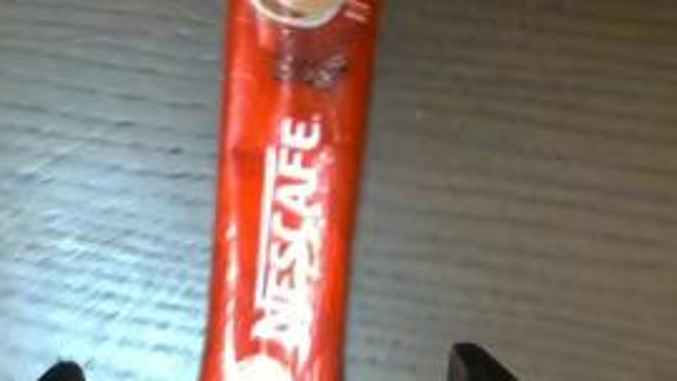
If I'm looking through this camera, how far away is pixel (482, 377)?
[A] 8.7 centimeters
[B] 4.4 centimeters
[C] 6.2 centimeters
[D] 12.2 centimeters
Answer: [A] 8.7 centimeters
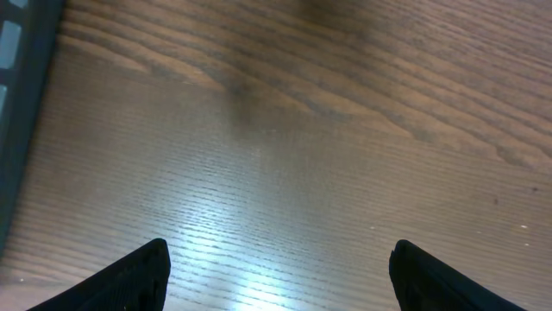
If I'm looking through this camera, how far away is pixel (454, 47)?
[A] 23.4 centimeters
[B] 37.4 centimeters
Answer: [A] 23.4 centimeters
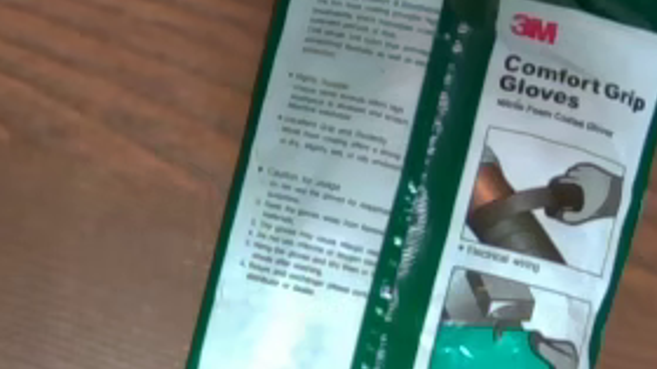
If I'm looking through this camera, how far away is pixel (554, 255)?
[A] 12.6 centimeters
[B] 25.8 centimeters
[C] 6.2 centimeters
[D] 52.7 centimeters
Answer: [B] 25.8 centimeters
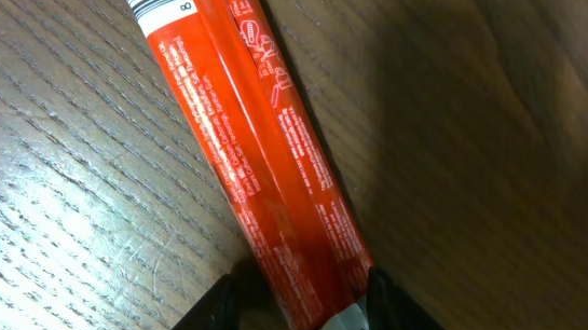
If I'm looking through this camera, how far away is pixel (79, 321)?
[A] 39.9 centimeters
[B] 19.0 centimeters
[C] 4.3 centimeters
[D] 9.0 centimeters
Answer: [D] 9.0 centimeters
